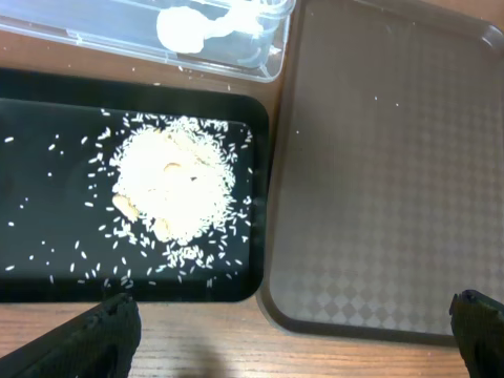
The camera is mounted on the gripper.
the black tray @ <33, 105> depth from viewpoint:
312 millimeters
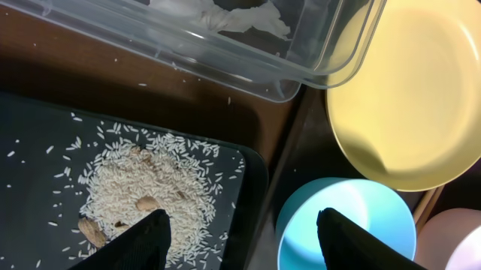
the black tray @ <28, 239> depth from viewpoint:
195 millimeters
